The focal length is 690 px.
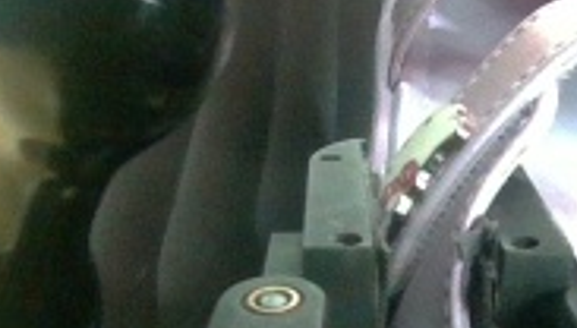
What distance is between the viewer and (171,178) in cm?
15.0

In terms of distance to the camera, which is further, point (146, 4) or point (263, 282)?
point (263, 282)

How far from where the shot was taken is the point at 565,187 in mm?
129

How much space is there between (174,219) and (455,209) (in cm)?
7.3

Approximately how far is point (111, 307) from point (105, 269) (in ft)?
0.035

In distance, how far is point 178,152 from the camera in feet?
0.503

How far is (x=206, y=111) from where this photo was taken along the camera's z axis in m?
0.162

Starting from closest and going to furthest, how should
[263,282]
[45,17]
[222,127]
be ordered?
[45,17], [263,282], [222,127]

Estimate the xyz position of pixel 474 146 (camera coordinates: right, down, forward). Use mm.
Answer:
(25, -2, 89)

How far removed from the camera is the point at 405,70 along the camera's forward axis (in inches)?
5.13

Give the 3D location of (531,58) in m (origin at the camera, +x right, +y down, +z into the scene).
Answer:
(0.032, -0.014, 0.089)

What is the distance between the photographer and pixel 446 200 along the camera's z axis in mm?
90

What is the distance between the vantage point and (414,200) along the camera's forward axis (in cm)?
9.3

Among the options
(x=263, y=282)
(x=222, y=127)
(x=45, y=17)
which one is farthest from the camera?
(x=222, y=127)

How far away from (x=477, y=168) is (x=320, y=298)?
0.029 meters

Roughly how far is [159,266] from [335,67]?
3.12 inches

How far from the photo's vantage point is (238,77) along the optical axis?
17.1 cm

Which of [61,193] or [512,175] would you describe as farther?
[512,175]

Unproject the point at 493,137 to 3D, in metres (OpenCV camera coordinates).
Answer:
(0.027, -0.004, 0.089)

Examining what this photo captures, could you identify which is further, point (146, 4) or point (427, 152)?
point (427, 152)

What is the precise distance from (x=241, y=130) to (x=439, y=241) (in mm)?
83

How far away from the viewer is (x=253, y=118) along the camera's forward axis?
0.552ft
